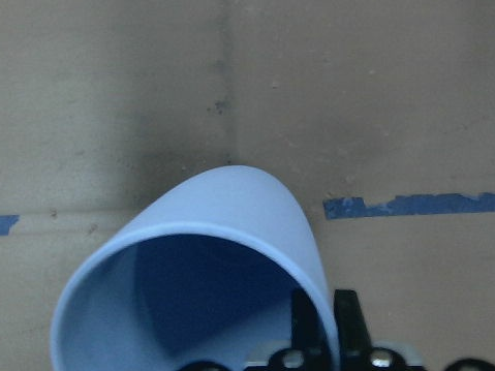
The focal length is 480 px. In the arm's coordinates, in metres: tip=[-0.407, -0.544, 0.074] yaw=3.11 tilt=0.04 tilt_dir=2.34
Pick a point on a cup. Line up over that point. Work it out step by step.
Cup: at (191, 284)
Where the gripper would land: (312, 238)
Offset right in the image ≈ -0.054 m
Offset up in the image ≈ -0.009 m
Image right, in the arm's axes = (cos(yaw), sin(yaw)) = (cos(3.11), sin(3.11)) = (-1.000, 0.032)
Image up, in the arm's axes = (-sin(yaw), cos(yaw)) = (-0.032, -1.000)
Move = offset right * image right + offset up * image up = -0.054 * (-1.000, 0.032) + (-0.009) * (-0.032, -1.000) = (0.054, 0.007) m
Goal = tip + move = (-0.407, -0.544) + (0.054, 0.007) = (-0.353, -0.537) m
Length of the move = sqrt(0.054^2 + 0.007^2) = 0.054 m
Lined up already (within 0.02 m)? 0.054 >= 0.02, so no
